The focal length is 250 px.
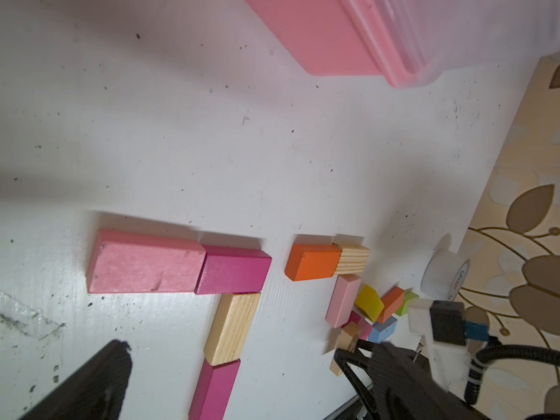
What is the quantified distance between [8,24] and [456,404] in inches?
7.36

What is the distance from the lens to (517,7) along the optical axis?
3.76 inches

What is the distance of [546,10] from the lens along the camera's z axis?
0.09 meters

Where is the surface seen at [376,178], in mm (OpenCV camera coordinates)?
(106, -34, 300)

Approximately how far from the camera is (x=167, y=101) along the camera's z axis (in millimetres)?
130

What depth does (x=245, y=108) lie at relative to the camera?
6.41 inches

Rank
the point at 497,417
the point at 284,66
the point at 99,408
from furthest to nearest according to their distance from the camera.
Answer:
1. the point at 497,417
2. the point at 284,66
3. the point at 99,408

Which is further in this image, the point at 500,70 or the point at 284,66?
the point at 500,70

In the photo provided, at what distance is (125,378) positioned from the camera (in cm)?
8.7

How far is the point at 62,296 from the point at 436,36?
0.707ft

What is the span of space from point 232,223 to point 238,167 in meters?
0.04

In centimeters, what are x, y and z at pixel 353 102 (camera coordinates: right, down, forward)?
(6.2, -8.9, 23.2)

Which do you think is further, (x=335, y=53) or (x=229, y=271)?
(x=229, y=271)

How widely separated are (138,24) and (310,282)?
245 millimetres

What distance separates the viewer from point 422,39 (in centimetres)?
12.1

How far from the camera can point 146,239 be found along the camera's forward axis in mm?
136

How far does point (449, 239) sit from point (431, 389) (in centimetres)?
57.7

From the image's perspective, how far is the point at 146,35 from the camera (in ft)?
0.38

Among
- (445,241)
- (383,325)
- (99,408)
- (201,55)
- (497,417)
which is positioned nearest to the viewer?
(99,408)

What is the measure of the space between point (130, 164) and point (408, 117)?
11.62 inches

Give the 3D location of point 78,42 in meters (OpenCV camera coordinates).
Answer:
(-0.087, -0.068, 0.099)

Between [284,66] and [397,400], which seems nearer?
[397,400]

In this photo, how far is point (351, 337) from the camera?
0.34m
